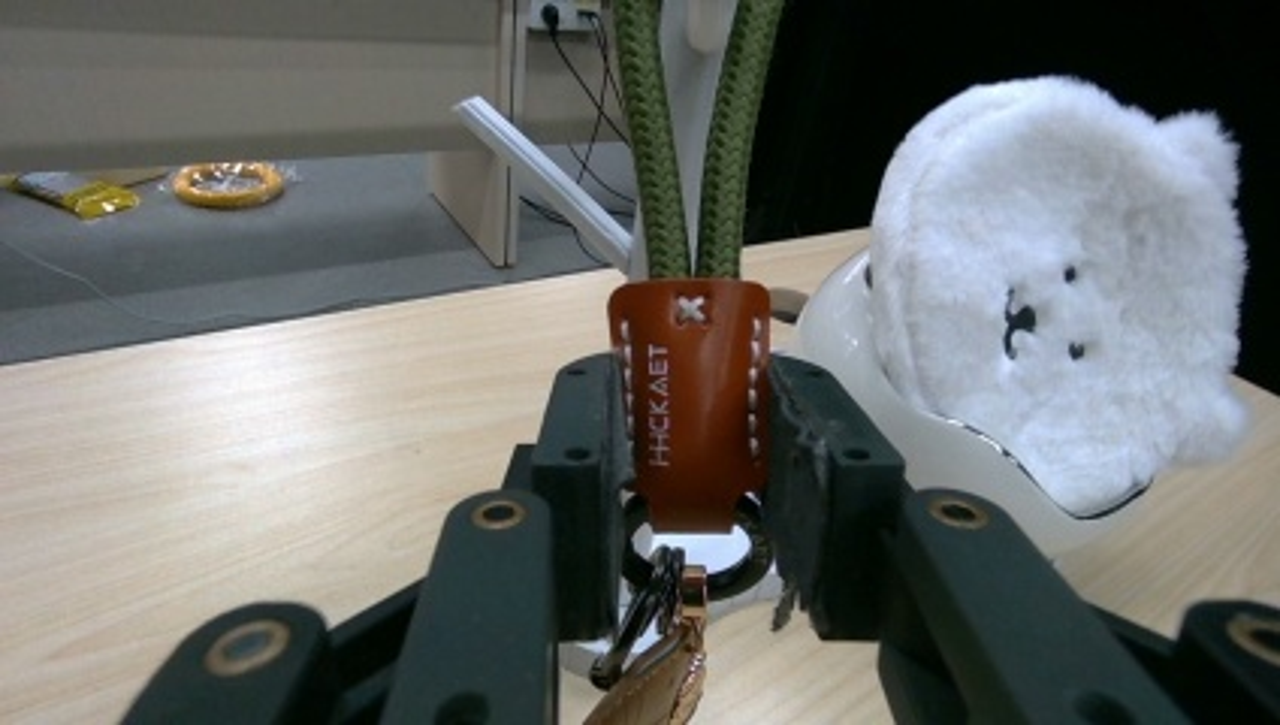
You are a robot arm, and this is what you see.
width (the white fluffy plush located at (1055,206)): 124 mm
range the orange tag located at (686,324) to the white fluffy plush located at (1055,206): 179 mm
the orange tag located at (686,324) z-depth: 96 mm
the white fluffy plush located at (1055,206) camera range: 213 mm
